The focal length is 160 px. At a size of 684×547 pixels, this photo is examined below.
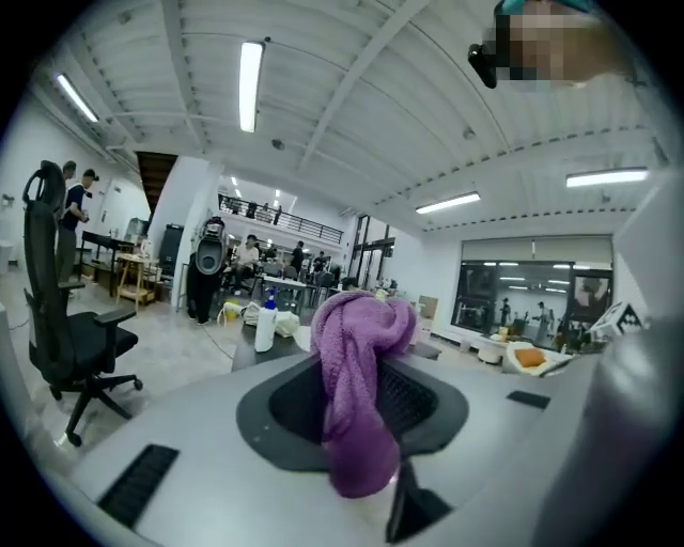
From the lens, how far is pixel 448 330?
3.508 m

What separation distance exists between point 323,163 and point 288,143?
68.8 centimetres

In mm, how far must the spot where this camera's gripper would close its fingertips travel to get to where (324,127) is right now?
2310

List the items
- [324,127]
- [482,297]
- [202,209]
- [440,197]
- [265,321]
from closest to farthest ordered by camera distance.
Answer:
[265,321] < [324,127] < [202,209] < [440,197] < [482,297]

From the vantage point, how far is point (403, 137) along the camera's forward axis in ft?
5.387

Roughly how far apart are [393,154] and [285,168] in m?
1.955

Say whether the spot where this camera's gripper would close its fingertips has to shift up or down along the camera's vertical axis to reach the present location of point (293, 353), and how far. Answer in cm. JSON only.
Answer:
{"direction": "down", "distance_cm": 17.9}

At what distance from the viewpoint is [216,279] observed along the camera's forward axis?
1.752m

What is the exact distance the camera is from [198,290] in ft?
5.379

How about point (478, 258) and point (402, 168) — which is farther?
point (478, 258)

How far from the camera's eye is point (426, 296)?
4.196 metres

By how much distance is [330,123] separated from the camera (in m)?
1.633

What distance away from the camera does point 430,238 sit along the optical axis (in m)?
4.364

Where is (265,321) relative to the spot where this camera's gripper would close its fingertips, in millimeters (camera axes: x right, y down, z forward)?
(-215, 71, 272)

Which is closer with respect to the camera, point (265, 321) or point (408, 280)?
point (265, 321)

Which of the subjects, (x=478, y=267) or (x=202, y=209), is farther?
(x=478, y=267)

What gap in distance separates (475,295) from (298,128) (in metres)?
4.830

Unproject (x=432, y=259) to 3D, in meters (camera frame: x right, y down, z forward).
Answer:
(2.433, -0.383, 4.245)

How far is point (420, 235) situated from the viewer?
450.8 cm

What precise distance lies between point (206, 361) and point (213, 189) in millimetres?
2749

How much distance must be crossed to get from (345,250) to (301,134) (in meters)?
3.621

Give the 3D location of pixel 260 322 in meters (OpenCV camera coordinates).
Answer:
(-0.221, 0.128, 0.380)

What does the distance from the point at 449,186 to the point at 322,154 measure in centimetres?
210.0

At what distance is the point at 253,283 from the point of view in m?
3.035

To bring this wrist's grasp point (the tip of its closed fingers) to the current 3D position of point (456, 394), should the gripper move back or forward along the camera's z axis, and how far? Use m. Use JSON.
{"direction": "back", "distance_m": 0.065}

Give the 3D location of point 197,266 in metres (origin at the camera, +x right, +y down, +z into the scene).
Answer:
(-1.761, -0.072, 1.520)

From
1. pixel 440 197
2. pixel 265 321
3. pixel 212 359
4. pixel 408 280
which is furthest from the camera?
pixel 408 280
